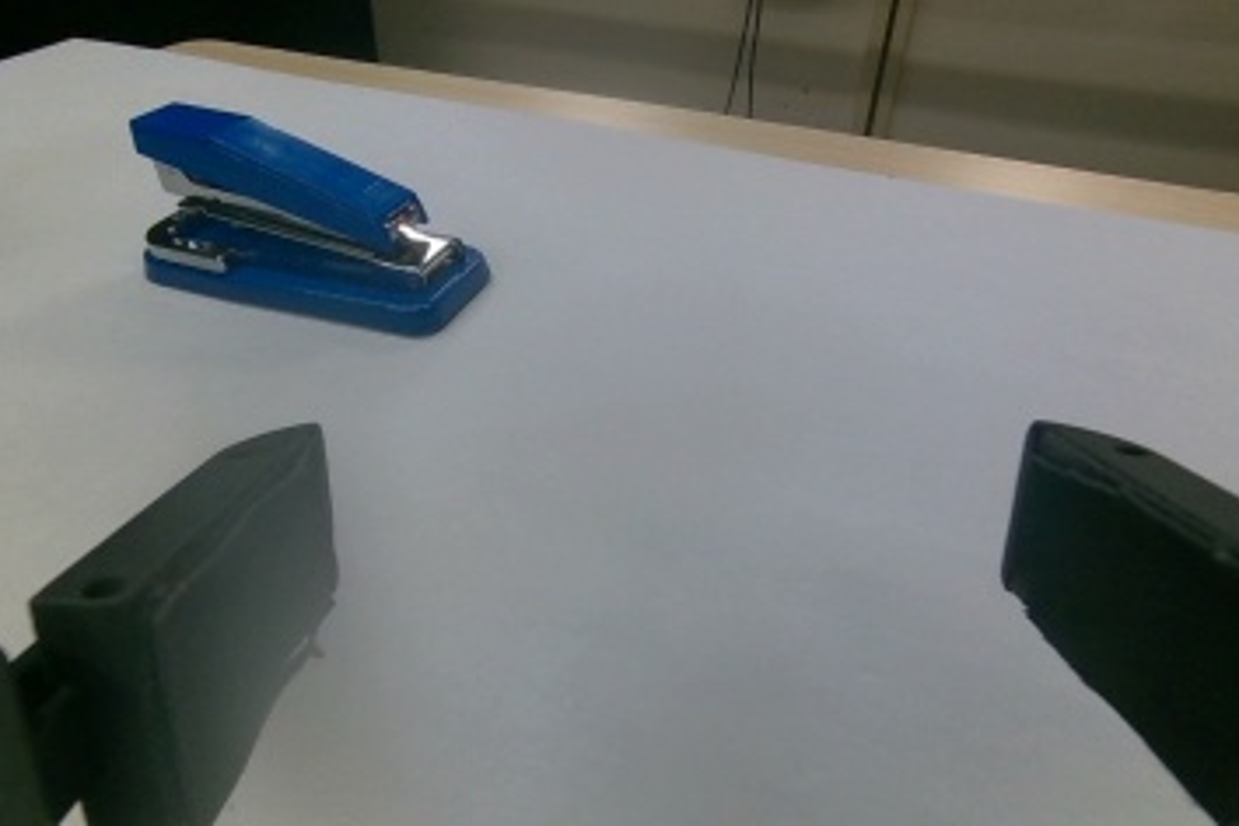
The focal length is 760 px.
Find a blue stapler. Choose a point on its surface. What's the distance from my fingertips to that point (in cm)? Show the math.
Where the fingertips would meet: pixel (661, 449), depth: about 11.2 cm
Blue stapler: pixel (288, 236), depth: about 27.5 cm
Ahead = object depth - fingertip depth = 27.5 - 11.2 = 16.3 cm
Right of the fingertips: about -12.2 cm
Down from the fingertips: about -6.8 cm
Total distance = sqrt(ahead^2 + right^2 + down^2) = sqrt(16.3^2 + (-12.2)^2 + (-6.8)^2) = 21.5 cm
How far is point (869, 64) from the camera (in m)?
1.33
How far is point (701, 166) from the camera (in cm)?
36.8
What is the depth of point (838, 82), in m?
1.36
